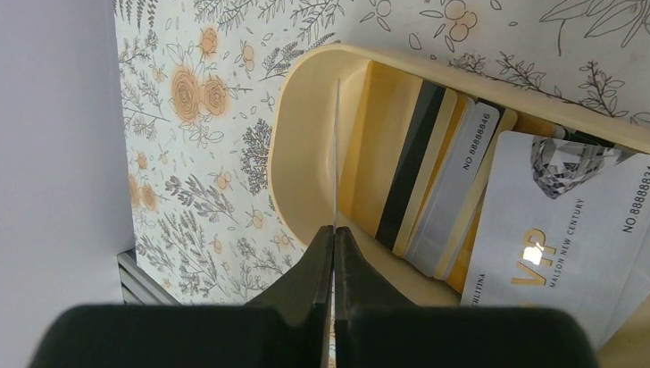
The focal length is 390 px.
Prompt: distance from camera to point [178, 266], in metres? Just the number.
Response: 0.399

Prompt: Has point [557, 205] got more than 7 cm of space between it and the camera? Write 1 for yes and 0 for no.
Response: 1

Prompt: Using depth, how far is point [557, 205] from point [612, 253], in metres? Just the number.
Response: 0.025

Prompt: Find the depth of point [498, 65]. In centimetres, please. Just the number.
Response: 15.8

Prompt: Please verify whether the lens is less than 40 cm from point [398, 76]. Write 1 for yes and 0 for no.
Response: 1

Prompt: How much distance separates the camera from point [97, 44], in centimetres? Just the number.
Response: 39.5

